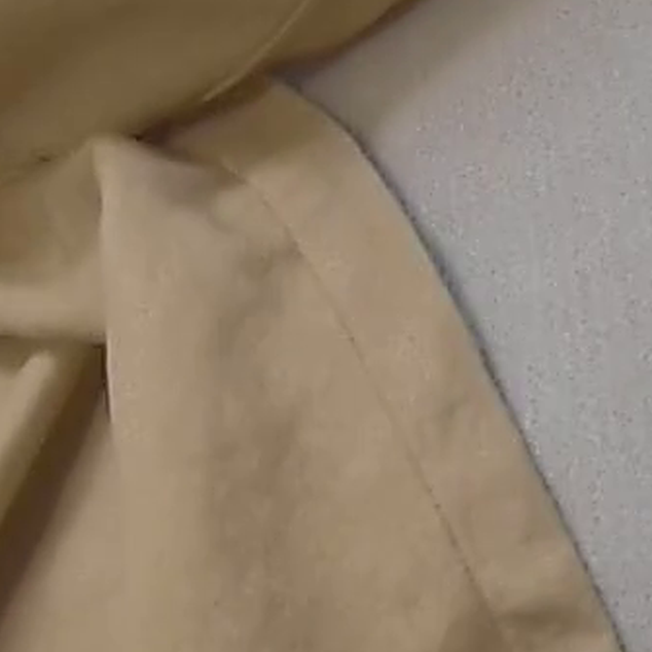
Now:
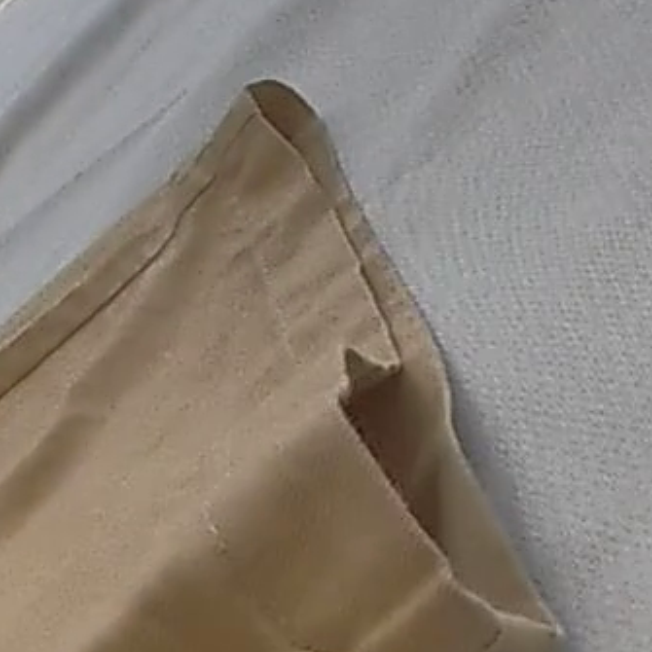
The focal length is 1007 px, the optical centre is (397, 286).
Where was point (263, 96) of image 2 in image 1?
out of view
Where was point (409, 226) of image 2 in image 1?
out of view
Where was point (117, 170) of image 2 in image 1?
out of view
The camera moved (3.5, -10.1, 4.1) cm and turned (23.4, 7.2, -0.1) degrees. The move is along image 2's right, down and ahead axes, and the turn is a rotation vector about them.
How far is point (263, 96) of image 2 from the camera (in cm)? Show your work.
Same point in image 1: out of view, so can't triangulate
Depth by eye: about 27.5 cm
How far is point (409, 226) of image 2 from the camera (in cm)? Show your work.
Same point in image 1: out of view, so can't triangulate
Depth by eye: about 20.7 cm
